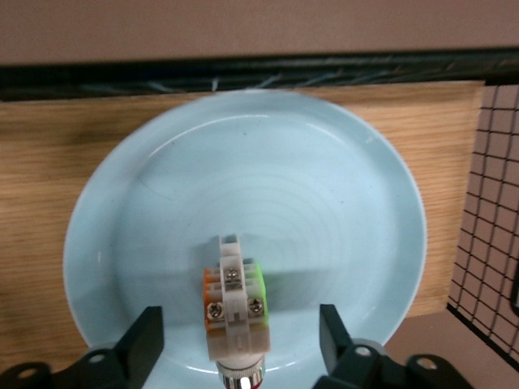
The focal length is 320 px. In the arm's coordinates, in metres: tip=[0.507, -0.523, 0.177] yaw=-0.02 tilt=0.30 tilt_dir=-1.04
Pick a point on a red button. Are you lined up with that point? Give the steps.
Red button: at (233, 301)
Going straight down, the gripper lands at: (242, 316)
Offset right in the image ≈ -0.004 m
Offset up in the image ≈ 0.022 m
Image right, in the arm's axes = (cos(yaw), sin(yaw)) = (cos(-0.02), sin(-0.02)) = (1.000, -0.020)
Image up, in the arm's axes = (-sin(yaw), cos(yaw)) = (0.020, 1.000)
Move = offset right · image right + offset up · image up = -0.004 · (1.000, -0.020) + 0.022 · (0.020, 1.000) = (-0.004, 0.022) m
Goal = tip + move = (0.507, -0.523) + (-0.004, 0.022) = (0.503, -0.501) m
Length of the move = √((-0.004)² + 0.022²) = 0.022 m
Lined up (within 0.02 m)? 0.022 ≥ 0.02, so no
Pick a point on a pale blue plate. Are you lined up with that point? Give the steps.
Pale blue plate: at (243, 179)
Going straight down, the gripper lands at: (242, 316)
Offset right in the image ≈ 0.007 m
Offset up in the image ≈ 0.068 m
Image right, in the arm's axes = (cos(yaw), sin(yaw)) = (cos(-0.02), sin(-0.02)) = (1.000, -0.020)
Image up, in the arm's axes = (-sin(yaw), cos(yaw)) = (0.020, 1.000)
Move = offset right · image right + offset up · image up = 0.007 · (1.000, -0.020) + 0.068 · (0.020, 1.000) = (0.008, 0.068) m
Goal = tip + move = (0.507, -0.523) + (0.008, 0.068) = (0.515, -0.455) m
Length of the move = √(0.008² + 0.068²) = 0.068 m
Lined up (within 0.02 m)? 0.068 ≥ 0.02, so no
